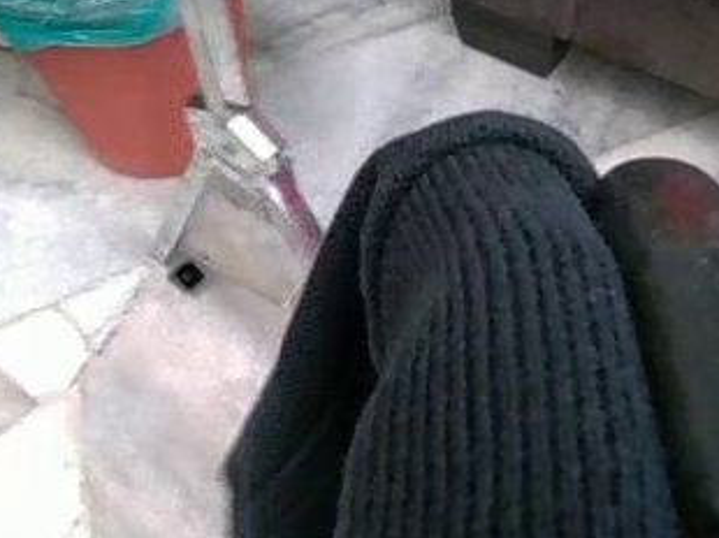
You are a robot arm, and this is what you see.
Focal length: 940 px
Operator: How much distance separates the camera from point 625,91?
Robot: 1065 mm
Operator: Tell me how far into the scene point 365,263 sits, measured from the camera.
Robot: 84 mm
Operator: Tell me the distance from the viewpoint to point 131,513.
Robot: 826 mm
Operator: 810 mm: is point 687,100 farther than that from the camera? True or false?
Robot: True
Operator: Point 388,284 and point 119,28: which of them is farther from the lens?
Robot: Point 119,28
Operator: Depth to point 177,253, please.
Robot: 979 mm
